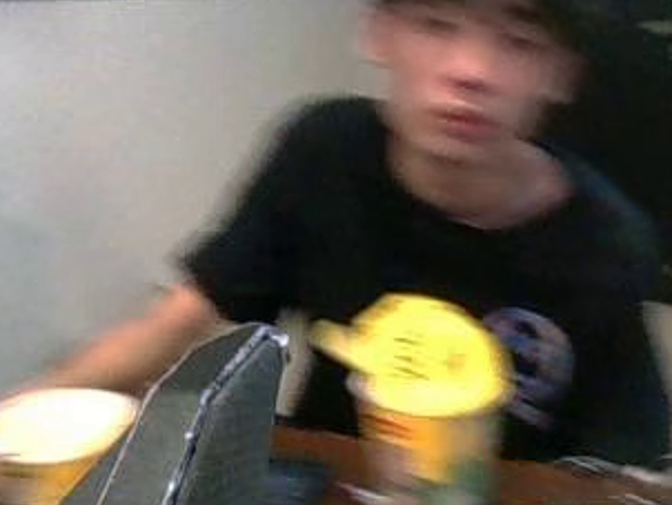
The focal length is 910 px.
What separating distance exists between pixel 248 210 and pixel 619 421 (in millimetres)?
411

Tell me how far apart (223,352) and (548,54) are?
654 millimetres

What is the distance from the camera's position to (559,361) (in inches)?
32.22

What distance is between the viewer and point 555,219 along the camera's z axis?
81.3 centimetres

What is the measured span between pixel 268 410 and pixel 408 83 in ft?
2.124

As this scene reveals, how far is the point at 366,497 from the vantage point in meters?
0.667

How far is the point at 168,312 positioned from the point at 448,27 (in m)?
0.402

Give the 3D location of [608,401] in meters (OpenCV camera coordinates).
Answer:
(0.253, 0.139, 0.825)

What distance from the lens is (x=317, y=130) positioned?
89.7cm

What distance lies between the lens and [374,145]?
861 millimetres

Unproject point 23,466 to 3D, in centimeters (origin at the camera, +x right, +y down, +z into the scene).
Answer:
(-18.9, 13.0, 59.0)

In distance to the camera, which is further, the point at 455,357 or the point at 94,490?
the point at 455,357

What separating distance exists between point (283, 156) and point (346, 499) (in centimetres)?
36.1

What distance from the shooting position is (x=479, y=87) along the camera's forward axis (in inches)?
27.55

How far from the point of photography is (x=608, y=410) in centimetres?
82.4

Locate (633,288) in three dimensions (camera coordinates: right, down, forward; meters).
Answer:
(0.274, 0.032, 0.815)

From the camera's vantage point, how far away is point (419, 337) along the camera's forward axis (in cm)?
63.2

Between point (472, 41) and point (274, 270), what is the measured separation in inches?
12.90

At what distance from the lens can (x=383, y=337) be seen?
0.634 m
